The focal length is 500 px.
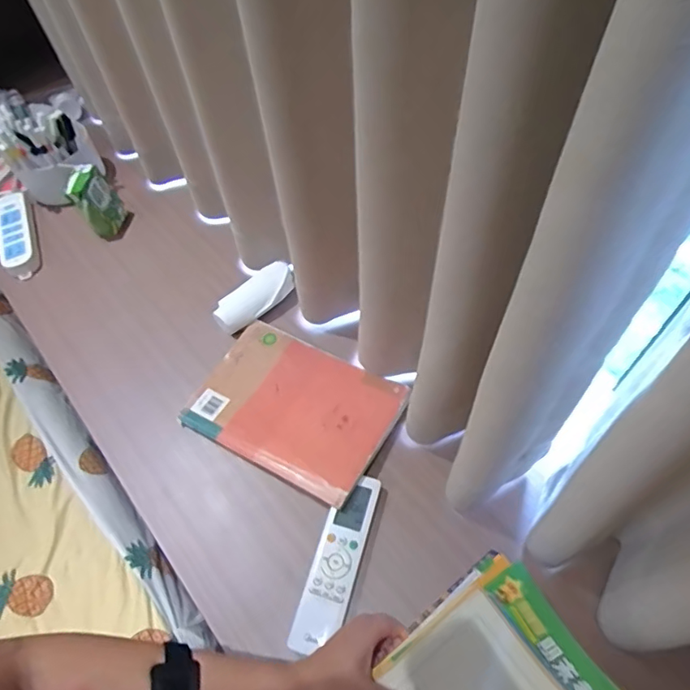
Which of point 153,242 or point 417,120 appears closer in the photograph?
point 417,120

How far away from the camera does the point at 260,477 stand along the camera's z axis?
622 mm

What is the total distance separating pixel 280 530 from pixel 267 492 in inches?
1.94

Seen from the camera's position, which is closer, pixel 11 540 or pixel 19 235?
pixel 19 235

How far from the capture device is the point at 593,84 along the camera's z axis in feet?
0.671

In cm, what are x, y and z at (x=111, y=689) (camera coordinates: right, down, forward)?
(-17.0, 25.2, 36.7)

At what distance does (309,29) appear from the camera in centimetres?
45.2

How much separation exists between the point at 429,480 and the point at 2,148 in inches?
33.51

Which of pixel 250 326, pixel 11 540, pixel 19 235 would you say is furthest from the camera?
pixel 11 540

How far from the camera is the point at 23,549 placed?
975 mm

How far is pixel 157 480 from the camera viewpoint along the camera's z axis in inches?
28.15

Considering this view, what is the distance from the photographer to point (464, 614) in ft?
1.519

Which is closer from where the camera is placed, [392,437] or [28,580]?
[392,437]

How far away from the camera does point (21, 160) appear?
84.4 centimetres

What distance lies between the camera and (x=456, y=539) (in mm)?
585

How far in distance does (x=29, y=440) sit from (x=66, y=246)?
1.436 feet

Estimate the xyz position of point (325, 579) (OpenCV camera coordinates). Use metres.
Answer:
(-0.020, 0.252, 0.541)

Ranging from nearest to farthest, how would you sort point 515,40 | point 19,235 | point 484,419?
point 515,40 → point 484,419 → point 19,235

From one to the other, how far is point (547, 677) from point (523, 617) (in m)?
0.053

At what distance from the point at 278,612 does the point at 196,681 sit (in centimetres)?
14.9

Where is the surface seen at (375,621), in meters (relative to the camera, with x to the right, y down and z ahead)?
(0.029, 0.262, 0.476)

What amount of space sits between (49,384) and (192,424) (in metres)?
0.742

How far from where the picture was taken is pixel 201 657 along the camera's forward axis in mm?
409
